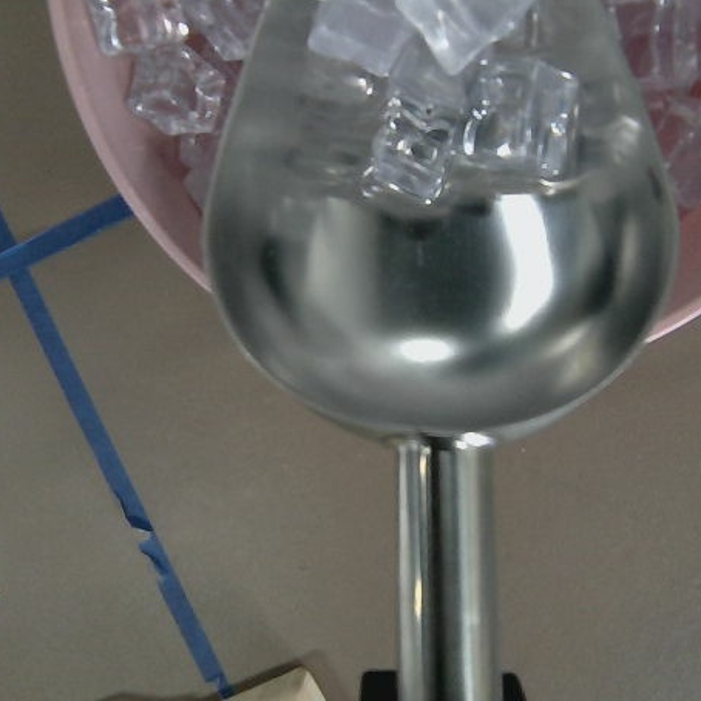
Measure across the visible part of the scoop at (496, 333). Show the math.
True size ≈ 7.9 cm
Edges: (248, 355), (653, 320)
Size in the image = √((653 - 248)² + (355 - 320)²) = 407 px
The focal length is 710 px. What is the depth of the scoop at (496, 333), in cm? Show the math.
Distance = focal length × true size / size in the image = 710 × 7.9 / 407 = 13.8 cm
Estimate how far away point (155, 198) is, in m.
0.182
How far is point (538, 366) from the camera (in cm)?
12.8
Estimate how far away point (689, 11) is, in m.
0.191
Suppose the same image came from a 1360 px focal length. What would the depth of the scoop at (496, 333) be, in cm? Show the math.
Distance = focal length × true size / size in the image = 1360 × 7.9 / 407 = 26.4 cm
